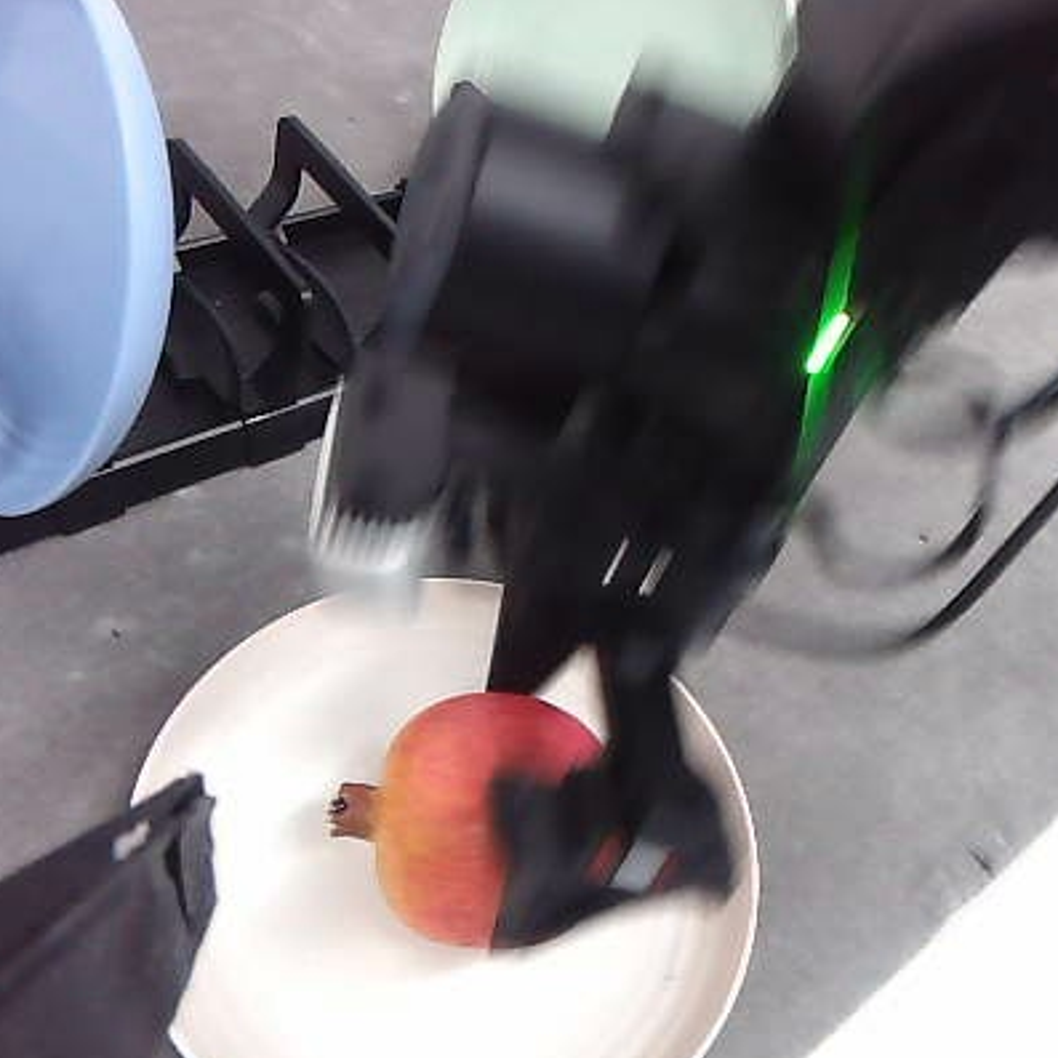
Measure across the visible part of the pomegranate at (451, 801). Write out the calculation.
Actual size ≈ 7.2 cm
Opposite edges: (392, 904), (512, 696)
Size in the image = √((512 - 392)² + (904 - 696)²) = 240 px
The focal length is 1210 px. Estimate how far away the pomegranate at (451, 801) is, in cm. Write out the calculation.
Distance = focal length × actual size / size in the image = 1210 × 7.2 / 240 = 36.3 cm
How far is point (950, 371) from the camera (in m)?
0.666
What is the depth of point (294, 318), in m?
0.472
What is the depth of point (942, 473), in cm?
61.1
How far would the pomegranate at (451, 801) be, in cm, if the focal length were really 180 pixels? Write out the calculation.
Distance = focal length × actual size / size in the image = 180 × 7.2 / 240 = 5.4 cm
